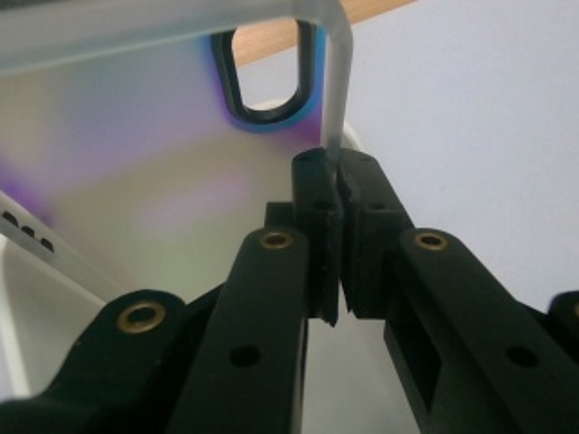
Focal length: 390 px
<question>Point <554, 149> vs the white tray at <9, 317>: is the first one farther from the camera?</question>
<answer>yes</answer>
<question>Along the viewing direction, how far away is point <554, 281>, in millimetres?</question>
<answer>It's 186 mm away.</answer>
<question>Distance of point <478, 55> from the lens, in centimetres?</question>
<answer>About 23.4 cm from the camera.</answer>
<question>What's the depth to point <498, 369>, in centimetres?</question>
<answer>5.1 cm.</answer>
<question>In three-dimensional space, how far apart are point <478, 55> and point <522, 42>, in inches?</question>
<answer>Approximately 1.2 in.</answer>
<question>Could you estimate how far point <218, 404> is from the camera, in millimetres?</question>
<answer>About 48 mm.</answer>
